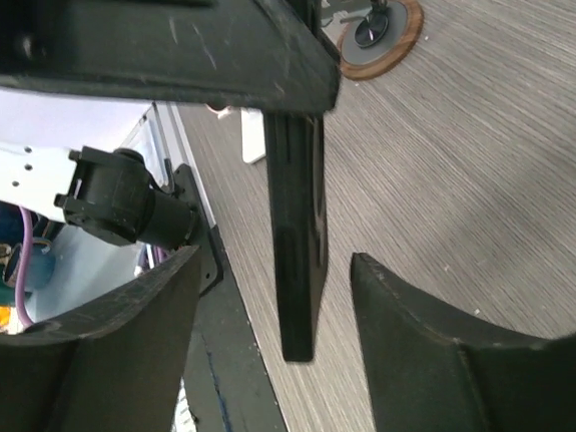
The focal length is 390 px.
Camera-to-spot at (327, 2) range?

The camera is 342 millimetres from the spot at (327, 2).

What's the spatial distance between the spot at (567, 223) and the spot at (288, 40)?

About 224 millimetres apart.

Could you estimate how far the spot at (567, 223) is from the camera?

The camera is 234 millimetres from the spot at (567, 223).

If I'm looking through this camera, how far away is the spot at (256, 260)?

I'd say 391 millimetres.

